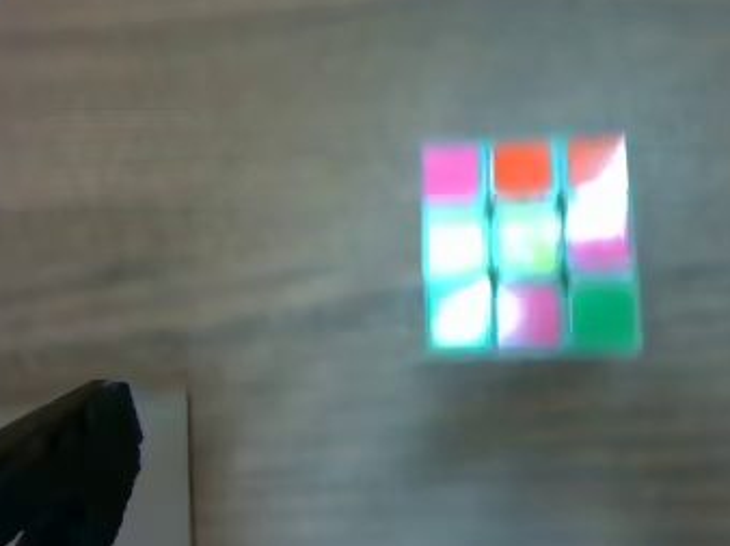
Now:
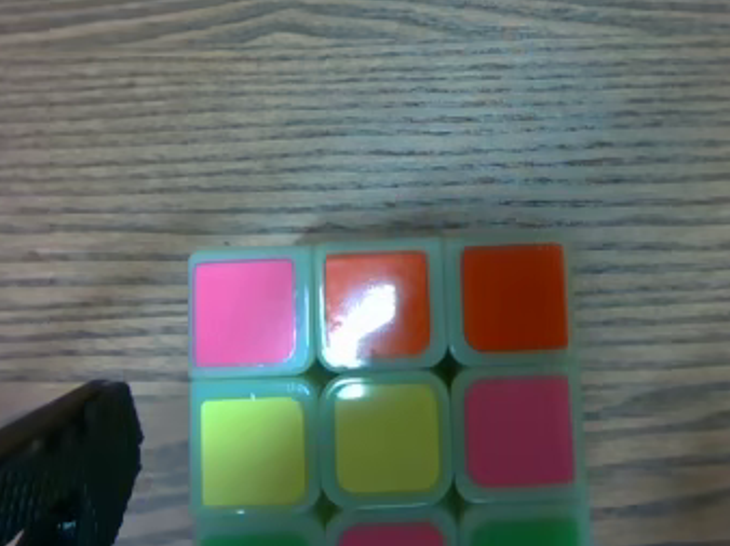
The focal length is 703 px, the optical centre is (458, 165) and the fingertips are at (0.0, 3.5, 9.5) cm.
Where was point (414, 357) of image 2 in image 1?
[542, 195]
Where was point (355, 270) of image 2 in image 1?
[511, 152]
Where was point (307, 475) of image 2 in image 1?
[485, 256]
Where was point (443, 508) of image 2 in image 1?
[558, 279]
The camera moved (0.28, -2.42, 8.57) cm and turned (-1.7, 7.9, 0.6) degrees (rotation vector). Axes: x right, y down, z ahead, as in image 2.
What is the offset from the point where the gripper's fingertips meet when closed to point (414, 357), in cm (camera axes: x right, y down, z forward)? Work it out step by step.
In image 1: (542, 195)
Lens distortion: small
Without the rotation = (542, 195) rotated by (1.7, -7.9, -0.6) degrees = (445, 174)
Parallax in y = 174 - 357 = -183 px
Pixels from centre = 174 - 165 = 9 px
Depth = (focal length · move down - pixels from centre · move ahead) / parallax = (703 · (-2.42) - 9 · 8.57) / (-183) = (-1701.26 - 77.13) / (-183) = -1778.39 / (-183) = 9.7 cm
Right of the camera = (x - centre x) · depth / focal length = (414 - 458) · 9.7 / 703 = -0.6 cm
Down from the camera = (y - centre y) · depth / focal length = (357 - 165) · 9.7 / 703 = 2.6 cm
Offset = (right, down, depth) - fingertips = (-0.6, 2.6, 9.7) - (0.0, 3.5, 9.5) = (-0.6, -0.9, 0.2) cm
If I closed now, would that point be between the fingertips? maybe
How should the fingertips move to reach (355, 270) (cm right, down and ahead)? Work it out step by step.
In image 1: (511, 152)
Lens distortion: small
Without the rotation = (511, 152) rotated by (1.7, -7.9, -0.6) degrees = (414, 131)
Parallax in y = 131 - 270 = -139 px
Pixels from centre = 131 - 165 = -34 px
Depth = (focal length · move down - pixels from centre · move ahead) / parallax = (703 · (-2.42) - (-34) · 8.57) / (-139) = (-1701.26 - (-291.38)) / (-139) = -1409.88 / (-139) = 10.1 cm
Right of the camera = (x - centre x) · depth / focal length = (355 - 458) · 10.1 / 703 = -1.5 cm
Down from the camera = (y - centre y) · depth / focal length = (270 - 165) · 10.1 / 703 = 1.5 cm
Offset = (right, down, depth) - fingertips = (-1.5, 1.5, 10.1) - (0.0, 3.5, 9.5) = (-1.5, -2.0, 0.6) cm
If I closed now, would that point be between the fingertips? maybe
